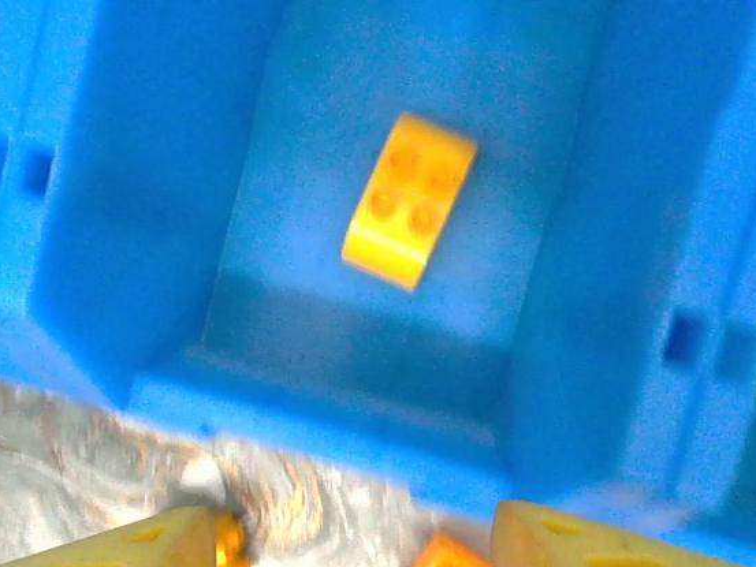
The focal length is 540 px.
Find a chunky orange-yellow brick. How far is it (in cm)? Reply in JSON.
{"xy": [425, 160], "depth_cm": 19.6}
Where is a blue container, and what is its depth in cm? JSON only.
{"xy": [179, 149], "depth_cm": 16.8}
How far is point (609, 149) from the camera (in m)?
0.166
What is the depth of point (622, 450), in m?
0.109
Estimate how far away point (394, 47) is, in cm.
21.5
